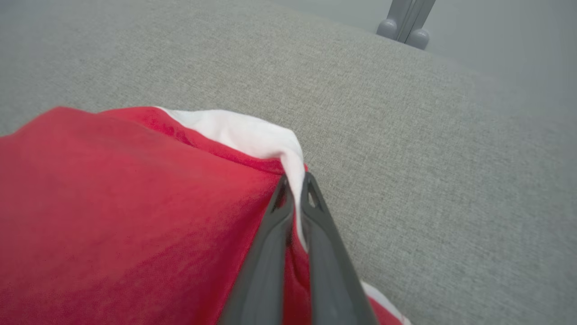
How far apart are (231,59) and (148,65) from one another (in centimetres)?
7.7

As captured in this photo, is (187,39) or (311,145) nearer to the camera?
(311,145)

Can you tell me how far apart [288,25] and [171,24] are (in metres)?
0.126

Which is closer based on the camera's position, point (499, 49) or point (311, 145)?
point (311, 145)

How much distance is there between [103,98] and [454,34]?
57.0 centimetres

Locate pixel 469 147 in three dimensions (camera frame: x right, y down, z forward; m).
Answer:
(0.134, -0.010, 0.160)

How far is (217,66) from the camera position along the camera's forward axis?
197 millimetres

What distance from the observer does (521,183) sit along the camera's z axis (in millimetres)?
147

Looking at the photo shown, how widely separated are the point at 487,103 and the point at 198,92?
9.68 inches

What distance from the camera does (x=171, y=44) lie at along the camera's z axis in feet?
0.705

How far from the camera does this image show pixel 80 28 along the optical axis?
23.6cm

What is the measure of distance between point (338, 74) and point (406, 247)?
0.144m

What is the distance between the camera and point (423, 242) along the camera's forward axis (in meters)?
0.128

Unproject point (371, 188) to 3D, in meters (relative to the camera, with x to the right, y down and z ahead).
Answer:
(0.054, 0.017, 0.143)

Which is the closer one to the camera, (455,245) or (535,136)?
(455,245)

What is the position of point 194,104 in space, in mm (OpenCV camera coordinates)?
(-74, -45, 177)

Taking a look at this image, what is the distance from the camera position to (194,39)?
218mm

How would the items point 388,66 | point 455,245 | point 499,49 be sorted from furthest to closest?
point 499,49
point 388,66
point 455,245

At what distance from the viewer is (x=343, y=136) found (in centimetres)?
16.2

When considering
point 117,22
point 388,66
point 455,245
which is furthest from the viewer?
point 117,22

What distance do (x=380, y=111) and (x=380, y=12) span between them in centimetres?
41.6

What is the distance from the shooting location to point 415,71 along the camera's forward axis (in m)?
0.202

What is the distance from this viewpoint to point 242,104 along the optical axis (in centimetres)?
17.6
